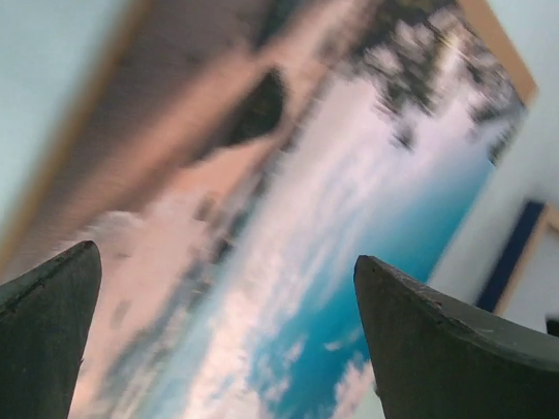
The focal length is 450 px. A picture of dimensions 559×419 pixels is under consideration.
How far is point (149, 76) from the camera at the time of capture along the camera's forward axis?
19.4cm

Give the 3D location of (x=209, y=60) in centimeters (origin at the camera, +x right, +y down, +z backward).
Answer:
(-3.4, -7.1, -20.9)

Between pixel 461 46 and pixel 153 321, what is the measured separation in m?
0.268

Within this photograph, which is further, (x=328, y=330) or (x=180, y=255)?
(x=328, y=330)

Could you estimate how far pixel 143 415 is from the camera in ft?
0.819

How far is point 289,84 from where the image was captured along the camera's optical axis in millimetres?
241

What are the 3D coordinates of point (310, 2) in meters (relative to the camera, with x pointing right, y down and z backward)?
(0.015, -0.107, -0.233)

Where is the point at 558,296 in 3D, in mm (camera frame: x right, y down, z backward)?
(325, 103, -558)

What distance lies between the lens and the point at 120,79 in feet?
0.613

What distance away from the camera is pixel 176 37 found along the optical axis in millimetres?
196

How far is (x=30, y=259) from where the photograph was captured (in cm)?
18.6

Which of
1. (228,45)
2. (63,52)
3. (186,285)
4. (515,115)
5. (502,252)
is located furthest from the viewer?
(502,252)

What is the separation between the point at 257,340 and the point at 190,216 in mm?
104

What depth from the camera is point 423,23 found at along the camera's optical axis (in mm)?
287

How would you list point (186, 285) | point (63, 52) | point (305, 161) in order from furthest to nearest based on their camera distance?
point (305, 161)
point (186, 285)
point (63, 52)

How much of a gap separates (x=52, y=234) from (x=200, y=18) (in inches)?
4.71

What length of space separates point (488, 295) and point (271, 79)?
324 mm

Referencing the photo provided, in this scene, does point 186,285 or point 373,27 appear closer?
point 186,285

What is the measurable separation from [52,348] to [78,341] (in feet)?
0.060

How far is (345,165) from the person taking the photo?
284mm

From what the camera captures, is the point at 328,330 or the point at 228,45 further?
the point at 328,330

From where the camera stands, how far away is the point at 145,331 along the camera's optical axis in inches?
9.19

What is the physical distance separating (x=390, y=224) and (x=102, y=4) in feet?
0.769
